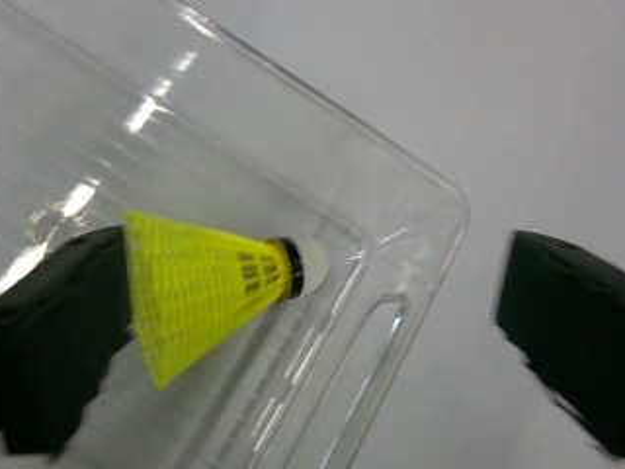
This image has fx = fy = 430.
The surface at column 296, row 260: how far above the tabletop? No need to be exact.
About 35 millimeters
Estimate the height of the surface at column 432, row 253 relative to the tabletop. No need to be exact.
About 0 millimeters
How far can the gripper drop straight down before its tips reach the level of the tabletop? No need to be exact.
About 86 millimeters
